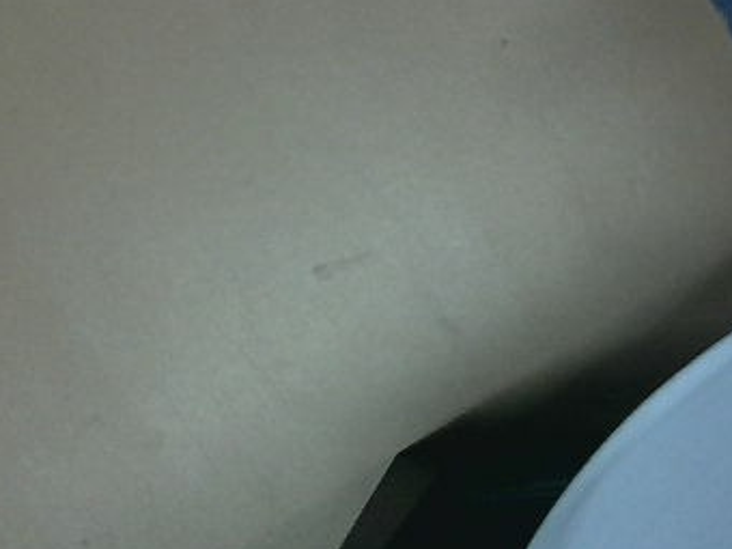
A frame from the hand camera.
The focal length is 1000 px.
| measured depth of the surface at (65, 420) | 25 centimeters |
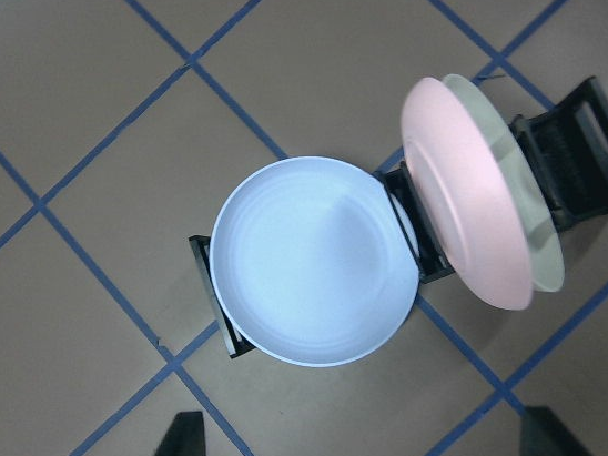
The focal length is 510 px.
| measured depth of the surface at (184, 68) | 57 centimeters |
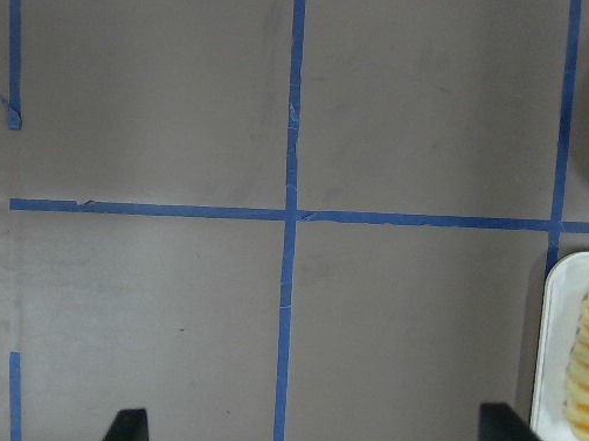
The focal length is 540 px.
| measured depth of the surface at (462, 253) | 50 centimeters |
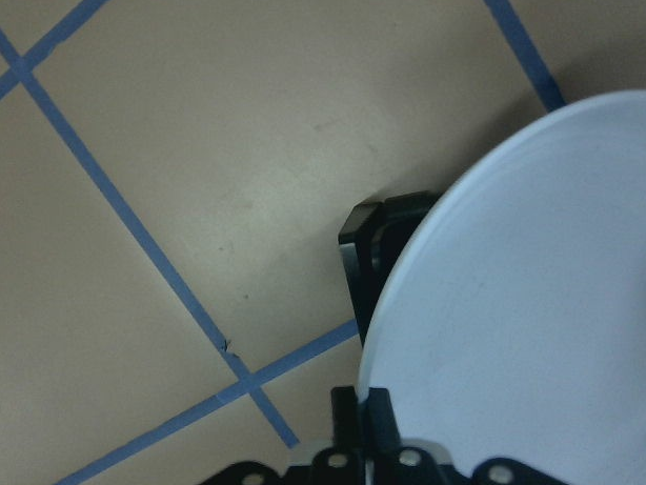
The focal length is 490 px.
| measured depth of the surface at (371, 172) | 27 centimeters |
